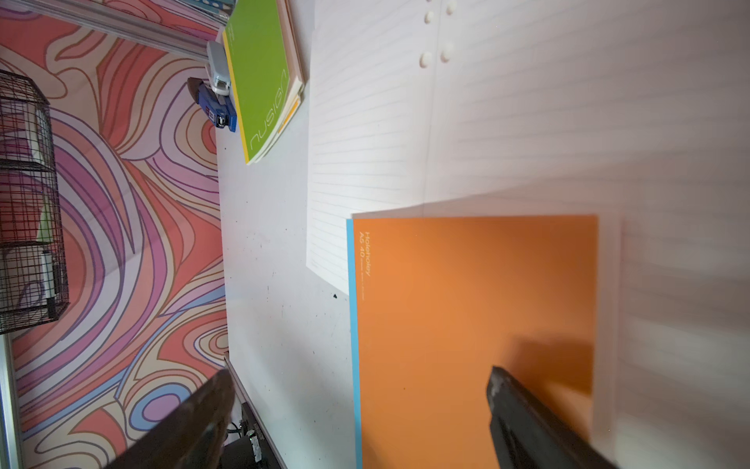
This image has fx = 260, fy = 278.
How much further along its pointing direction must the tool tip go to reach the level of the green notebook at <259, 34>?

32.2 cm

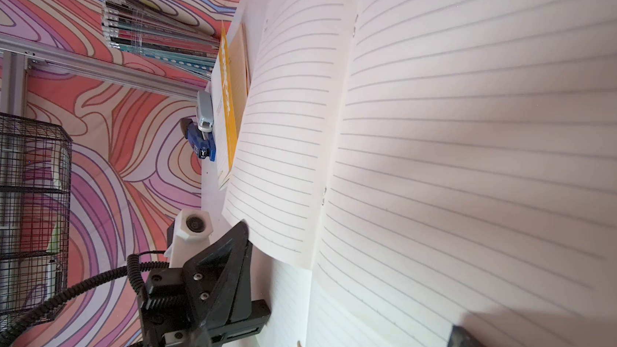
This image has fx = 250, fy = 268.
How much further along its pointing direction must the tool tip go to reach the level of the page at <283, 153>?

12.8 cm

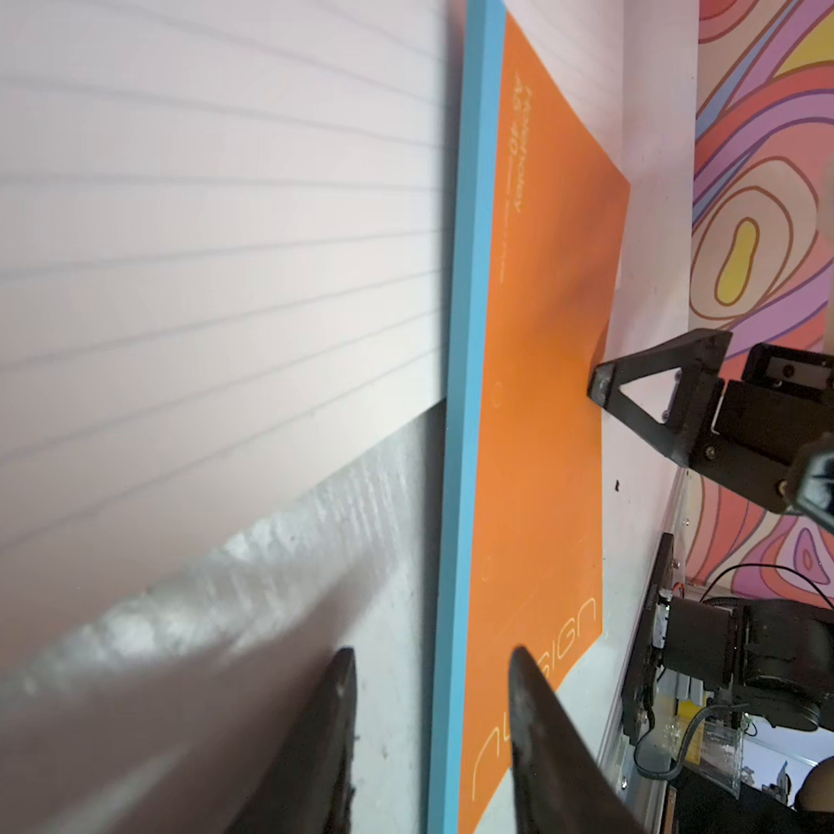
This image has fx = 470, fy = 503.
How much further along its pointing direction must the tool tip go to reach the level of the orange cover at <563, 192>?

10.9 cm

